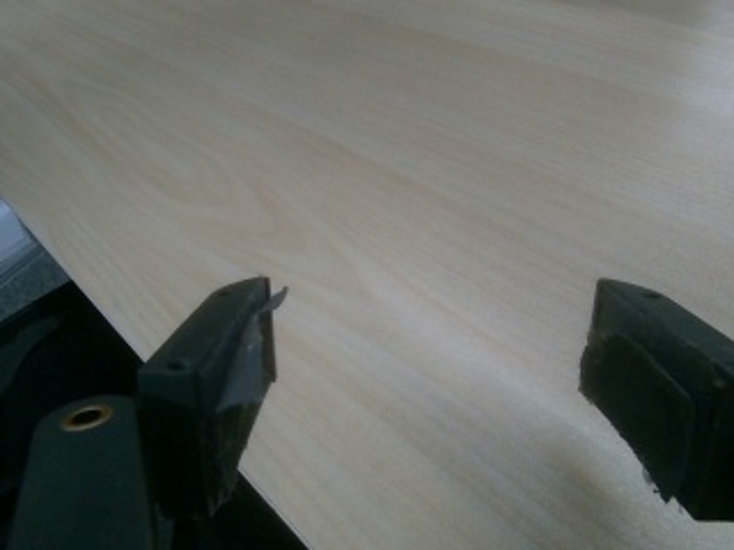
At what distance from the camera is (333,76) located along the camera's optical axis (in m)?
0.232

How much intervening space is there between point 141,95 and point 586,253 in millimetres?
234

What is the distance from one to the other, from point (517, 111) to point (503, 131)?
0.012m

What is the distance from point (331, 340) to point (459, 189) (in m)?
0.070

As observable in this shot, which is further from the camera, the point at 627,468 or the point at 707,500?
the point at 627,468

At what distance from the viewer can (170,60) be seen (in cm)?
27.7

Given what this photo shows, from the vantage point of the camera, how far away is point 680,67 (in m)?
0.184

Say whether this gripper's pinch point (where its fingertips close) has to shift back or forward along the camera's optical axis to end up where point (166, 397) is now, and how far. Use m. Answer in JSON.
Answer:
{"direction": "back", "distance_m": 0.046}

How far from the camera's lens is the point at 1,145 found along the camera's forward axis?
0.878 feet

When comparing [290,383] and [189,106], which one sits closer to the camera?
[290,383]

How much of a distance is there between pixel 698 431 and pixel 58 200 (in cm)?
25.1

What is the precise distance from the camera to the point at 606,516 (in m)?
0.110

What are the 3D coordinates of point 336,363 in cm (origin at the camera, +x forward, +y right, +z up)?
(14.9, -0.9, -2.6)

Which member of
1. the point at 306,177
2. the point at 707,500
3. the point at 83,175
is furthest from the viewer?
the point at 83,175

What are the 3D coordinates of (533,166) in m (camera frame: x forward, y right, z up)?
(0.174, 0.059, 0.038)

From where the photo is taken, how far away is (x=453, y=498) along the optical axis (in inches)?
4.74

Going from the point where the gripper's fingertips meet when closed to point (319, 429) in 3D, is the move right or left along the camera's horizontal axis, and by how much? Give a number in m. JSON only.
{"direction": "left", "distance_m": 0.026}

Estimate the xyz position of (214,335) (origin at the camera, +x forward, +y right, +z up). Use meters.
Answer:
(0.075, -0.023, -0.009)

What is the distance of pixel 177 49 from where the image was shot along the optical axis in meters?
0.284

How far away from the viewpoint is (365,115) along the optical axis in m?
0.211

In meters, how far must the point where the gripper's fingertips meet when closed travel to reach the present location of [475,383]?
0.037

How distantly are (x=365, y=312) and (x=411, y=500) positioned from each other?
2.23 inches

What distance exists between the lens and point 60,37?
0.328m

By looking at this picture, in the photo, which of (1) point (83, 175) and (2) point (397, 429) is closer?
(2) point (397, 429)

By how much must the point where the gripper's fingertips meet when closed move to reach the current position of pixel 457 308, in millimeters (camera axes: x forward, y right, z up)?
(37, 15, -4)

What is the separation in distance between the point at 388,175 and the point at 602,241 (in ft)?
0.259

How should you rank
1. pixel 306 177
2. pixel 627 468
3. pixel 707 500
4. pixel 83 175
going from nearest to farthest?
pixel 707 500 → pixel 627 468 → pixel 306 177 → pixel 83 175
